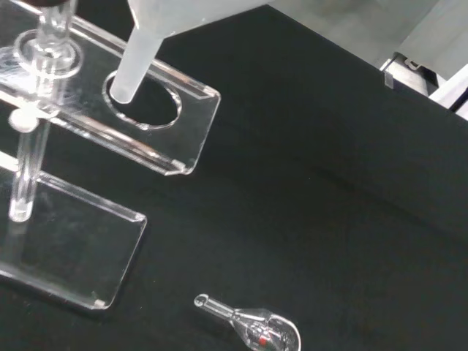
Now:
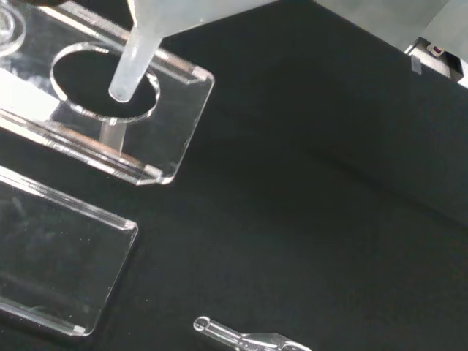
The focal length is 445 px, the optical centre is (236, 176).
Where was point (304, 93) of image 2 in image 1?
[288, 106]
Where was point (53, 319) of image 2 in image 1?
[78, 293]
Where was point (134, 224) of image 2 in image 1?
[143, 217]
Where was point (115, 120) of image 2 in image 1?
[147, 126]
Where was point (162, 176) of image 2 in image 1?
[185, 168]
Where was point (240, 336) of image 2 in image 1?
[234, 311]
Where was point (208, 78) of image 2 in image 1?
[216, 95]
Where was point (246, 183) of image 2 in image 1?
[238, 184]
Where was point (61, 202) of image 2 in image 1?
[81, 198]
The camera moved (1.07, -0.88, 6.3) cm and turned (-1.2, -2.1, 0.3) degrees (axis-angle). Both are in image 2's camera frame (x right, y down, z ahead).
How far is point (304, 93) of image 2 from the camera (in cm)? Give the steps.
In image 1: (288, 106)
Lens distortion: small
Without the rotation = (288, 106) rotated by (1.2, 2.1, -0.3) degrees = (304, 96)
Parallax in y = 96 − 93 = 3 px, too small to triangulate
Depth ≈ 57.4 cm
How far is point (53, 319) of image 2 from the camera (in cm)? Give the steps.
In image 1: (78, 293)
Lens distortion: small
Without the rotation = (78, 293) rotated by (1.2, 2.1, -0.3) degrees = (97, 283)
Parallax in x = 97 − 53 = 44 px
Pixels from centre = 97 − 236 = -139 px
Depth = (focal length × move right − pixels from centre × move ahead) ÷ parallax = (445 × 1.07 − (-139) × 6.3) ÷ 44 = (476.15 − (-875.7)) ÷ 44 = 1351.85 ÷ 44 = 30.7 cm
